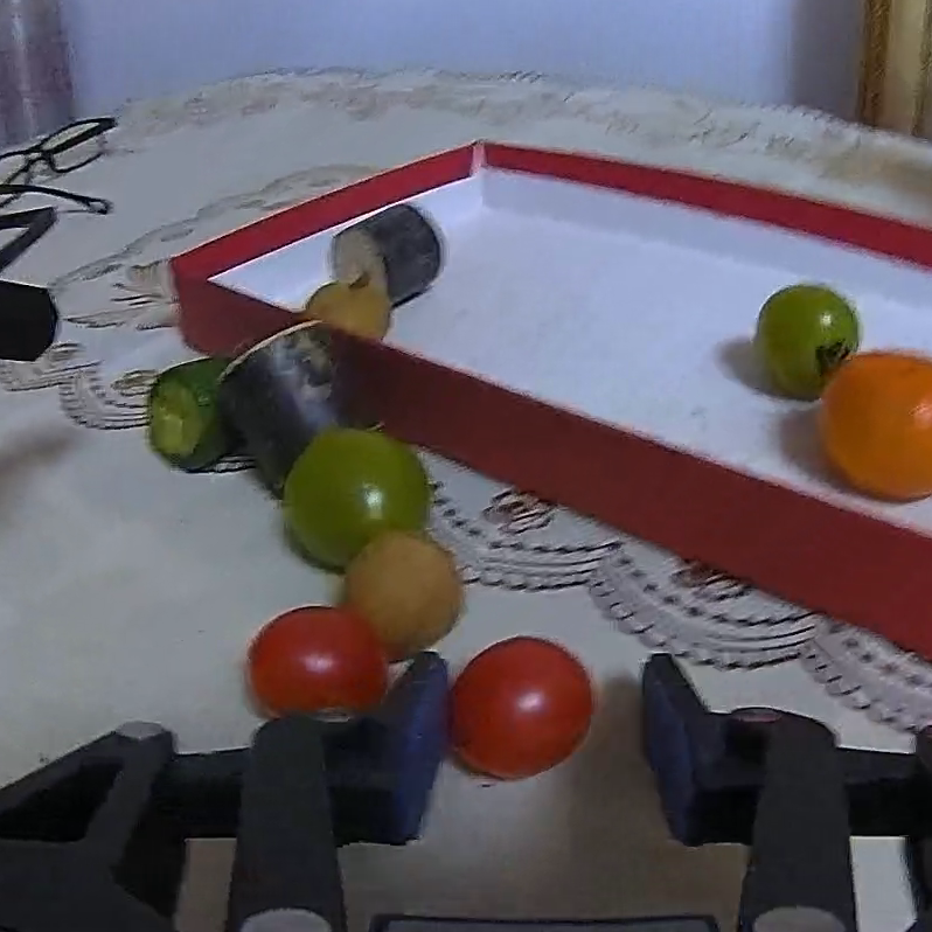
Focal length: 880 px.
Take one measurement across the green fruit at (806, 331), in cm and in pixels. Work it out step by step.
True size ≈ 3.8 cm
Edges: (763, 383), (838, 293)
Apparent size = √((838 − 763)² + (383 − 293)²) = 117 px
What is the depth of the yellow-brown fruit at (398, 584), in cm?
18.5
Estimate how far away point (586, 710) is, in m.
0.144
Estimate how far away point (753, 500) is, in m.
0.186
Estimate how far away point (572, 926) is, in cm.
5.8
